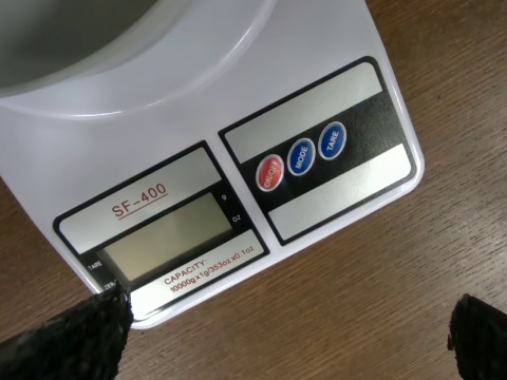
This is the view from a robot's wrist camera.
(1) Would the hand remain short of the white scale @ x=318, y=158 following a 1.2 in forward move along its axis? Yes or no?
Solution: Yes
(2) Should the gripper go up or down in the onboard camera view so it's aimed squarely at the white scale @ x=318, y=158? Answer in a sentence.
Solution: Head up to aim at the white scale @ x=318, y=158.
